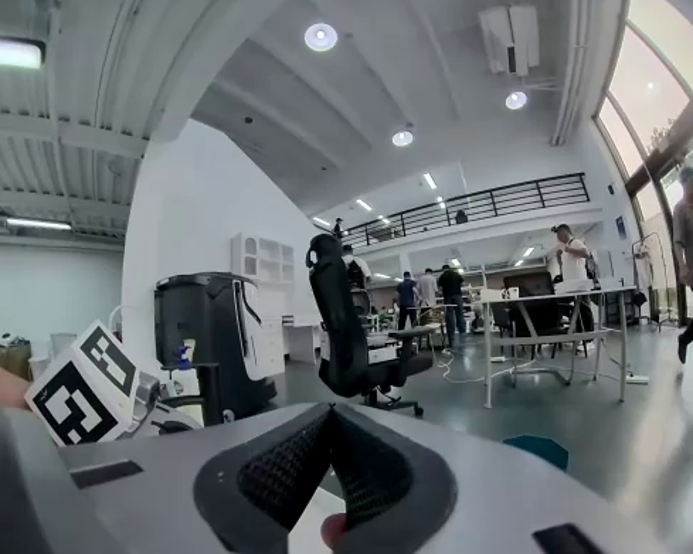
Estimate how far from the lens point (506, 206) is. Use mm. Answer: 4819 mm
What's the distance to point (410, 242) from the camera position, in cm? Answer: 606.4 cm
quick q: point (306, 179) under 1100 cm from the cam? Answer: Yes
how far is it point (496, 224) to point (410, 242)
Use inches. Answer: 92.1 in
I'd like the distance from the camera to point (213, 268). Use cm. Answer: 251.5 cm
